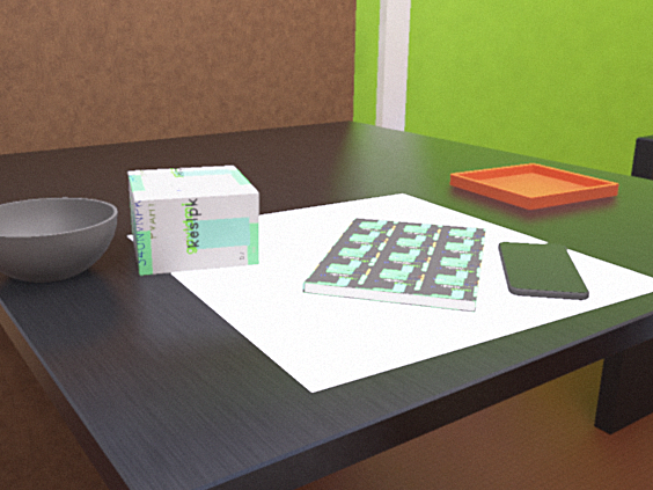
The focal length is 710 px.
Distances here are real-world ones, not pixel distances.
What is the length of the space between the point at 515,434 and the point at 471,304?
1605 mm

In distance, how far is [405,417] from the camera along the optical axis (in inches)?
19.71

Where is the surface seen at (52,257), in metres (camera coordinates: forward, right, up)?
(0.672, -0.262, -0.012)

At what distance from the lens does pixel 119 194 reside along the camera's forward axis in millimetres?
1063

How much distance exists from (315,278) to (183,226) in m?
0.150

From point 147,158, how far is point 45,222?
55.8 cm

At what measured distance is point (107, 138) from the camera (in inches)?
57.46

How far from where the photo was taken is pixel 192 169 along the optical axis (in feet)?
2.783

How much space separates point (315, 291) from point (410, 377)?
0.178 m

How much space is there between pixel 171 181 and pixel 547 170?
681 mm

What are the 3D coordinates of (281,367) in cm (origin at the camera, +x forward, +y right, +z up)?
(55.1, -3.5, -9.5)

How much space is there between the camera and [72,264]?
0.691 m

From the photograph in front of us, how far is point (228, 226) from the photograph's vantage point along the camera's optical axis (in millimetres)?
747

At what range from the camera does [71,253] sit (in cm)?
68.0

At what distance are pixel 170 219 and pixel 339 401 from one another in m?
0.310

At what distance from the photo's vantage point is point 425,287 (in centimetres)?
68.4

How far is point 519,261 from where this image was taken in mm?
773

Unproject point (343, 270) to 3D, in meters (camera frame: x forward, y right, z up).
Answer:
(0.725, 0.017, -0.026)
